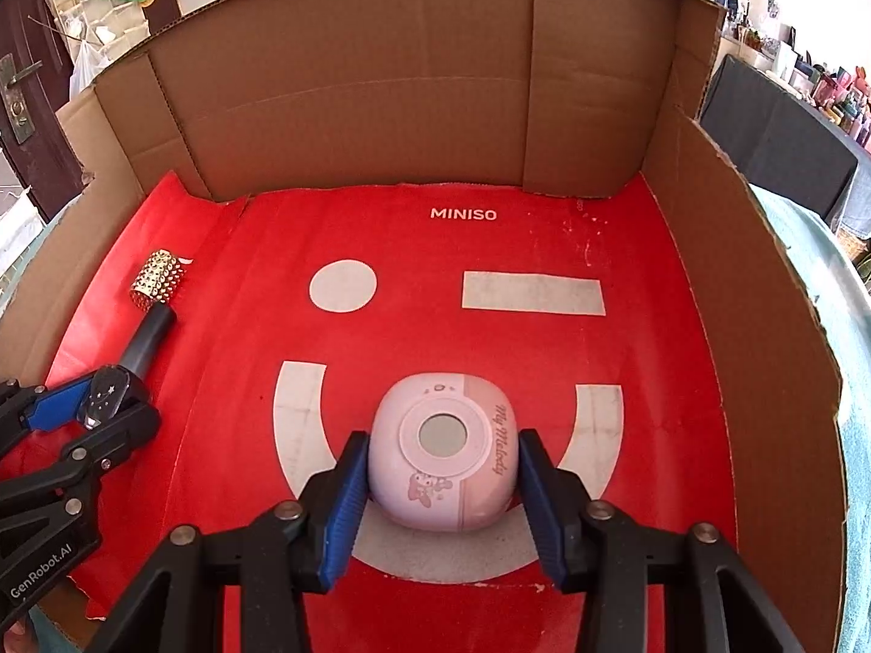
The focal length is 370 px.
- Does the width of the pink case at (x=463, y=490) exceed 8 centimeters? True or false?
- False.
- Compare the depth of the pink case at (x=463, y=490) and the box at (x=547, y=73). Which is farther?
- The box.
